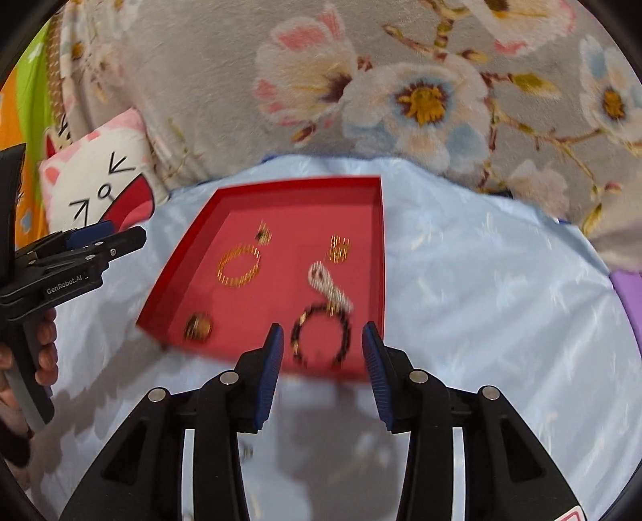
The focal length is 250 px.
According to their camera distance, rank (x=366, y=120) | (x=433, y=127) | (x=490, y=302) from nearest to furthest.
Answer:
(x=490, y=302) → (x=433, y=127) → (x=366, y=120)

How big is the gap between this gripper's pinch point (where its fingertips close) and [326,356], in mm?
92

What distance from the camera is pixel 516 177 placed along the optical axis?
0.274m

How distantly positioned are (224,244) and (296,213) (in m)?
0.110

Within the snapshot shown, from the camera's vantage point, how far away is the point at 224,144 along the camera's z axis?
42.0cm

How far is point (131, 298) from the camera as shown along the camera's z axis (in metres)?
0.295

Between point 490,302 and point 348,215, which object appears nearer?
point 490,302

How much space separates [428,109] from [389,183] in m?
0.122

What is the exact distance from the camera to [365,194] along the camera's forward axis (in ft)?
1.040

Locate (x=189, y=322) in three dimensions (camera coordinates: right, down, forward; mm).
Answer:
(-148, 59, 245)

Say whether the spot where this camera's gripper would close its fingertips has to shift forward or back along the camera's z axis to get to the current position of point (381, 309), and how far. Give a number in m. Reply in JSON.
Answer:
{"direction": "forward", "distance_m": 0.058}

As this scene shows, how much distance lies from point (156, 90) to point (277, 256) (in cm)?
45.9

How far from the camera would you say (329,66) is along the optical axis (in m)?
0.250

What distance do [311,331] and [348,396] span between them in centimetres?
7.1

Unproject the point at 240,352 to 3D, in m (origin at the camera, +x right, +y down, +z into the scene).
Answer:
(-0.080, 0.081, 0.223)

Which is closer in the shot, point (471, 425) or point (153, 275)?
point (471, 425)

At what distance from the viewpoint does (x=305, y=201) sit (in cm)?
34.2

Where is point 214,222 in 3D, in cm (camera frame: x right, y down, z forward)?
(-16.0, -6.9, 33.8)

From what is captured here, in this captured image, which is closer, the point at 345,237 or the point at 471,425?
the point at 471,425

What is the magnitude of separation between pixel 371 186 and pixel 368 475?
0.313m

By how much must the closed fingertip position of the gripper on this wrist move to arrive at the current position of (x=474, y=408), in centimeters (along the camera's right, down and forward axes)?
(4.9, 1.0, -6.8)

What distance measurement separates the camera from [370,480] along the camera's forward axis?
13.0cm

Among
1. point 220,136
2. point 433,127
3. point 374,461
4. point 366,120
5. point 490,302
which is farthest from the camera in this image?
point 220,136

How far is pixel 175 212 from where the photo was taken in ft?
1.403

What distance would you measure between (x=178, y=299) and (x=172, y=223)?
0.217 m

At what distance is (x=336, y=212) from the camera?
0.332 m

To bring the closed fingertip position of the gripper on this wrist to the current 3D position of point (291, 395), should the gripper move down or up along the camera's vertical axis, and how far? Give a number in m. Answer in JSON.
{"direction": "down", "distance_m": 0.070}
